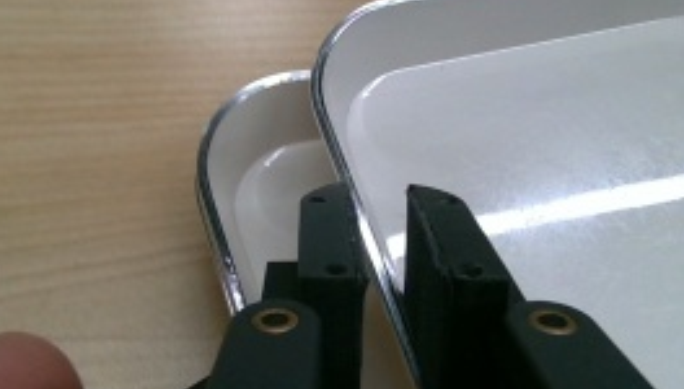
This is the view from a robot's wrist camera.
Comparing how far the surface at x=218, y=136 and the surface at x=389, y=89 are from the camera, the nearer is the surface at x=218, y=136.
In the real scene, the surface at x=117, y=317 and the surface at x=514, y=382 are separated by 86 mm, point to point.
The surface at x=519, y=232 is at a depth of 140 mm.
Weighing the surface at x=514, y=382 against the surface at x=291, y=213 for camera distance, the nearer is the surface at x=514, y=382.
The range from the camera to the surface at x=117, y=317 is 119 mm.
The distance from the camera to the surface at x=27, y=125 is 142 mm.
